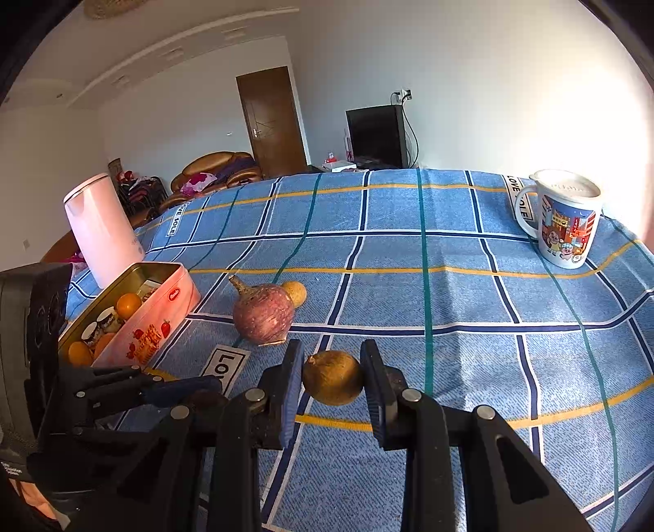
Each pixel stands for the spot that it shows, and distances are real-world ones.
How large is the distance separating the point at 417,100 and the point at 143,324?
5.538ft

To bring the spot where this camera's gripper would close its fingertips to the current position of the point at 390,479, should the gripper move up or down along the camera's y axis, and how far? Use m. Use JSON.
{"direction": "down", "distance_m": 0.068}

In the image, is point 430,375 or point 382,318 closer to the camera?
point 430,375

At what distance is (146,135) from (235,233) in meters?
4.479

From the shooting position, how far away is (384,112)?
4.261ft

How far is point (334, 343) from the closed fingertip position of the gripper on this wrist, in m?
0.057

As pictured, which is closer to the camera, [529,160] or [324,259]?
[324,259]

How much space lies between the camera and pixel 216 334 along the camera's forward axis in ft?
0.706

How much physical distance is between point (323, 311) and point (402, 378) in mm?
134

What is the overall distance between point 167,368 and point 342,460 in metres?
0.172

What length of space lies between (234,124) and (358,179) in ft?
13.789

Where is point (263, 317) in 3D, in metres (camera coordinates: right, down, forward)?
(-0.048, 0.026, 0.175)

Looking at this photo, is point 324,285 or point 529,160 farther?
point 529,160

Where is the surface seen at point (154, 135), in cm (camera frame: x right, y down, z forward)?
(-291.4, -243.6, 287.8)

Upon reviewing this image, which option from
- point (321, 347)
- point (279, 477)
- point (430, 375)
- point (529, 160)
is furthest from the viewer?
point (529, 160)

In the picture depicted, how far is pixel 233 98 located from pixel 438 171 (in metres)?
4.343

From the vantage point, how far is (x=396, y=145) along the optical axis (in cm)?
136.1

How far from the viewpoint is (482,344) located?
0.154m

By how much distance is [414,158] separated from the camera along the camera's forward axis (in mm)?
1458

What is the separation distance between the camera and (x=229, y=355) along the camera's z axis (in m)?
0.193

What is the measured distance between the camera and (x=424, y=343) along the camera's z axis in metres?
0.168

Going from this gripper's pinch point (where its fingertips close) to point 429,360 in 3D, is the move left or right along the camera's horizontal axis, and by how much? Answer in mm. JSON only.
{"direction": "right", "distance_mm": 67}

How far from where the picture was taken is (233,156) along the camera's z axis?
330.4 cm

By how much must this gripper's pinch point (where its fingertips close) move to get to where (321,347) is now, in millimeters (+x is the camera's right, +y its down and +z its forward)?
(-7, 13, 57)

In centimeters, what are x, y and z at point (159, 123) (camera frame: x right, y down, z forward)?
(-282.1, -261.0, 280.7)

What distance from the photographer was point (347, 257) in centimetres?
27.5

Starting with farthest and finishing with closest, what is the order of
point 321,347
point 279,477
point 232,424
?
point 321,347
point 279,477
point 232,424
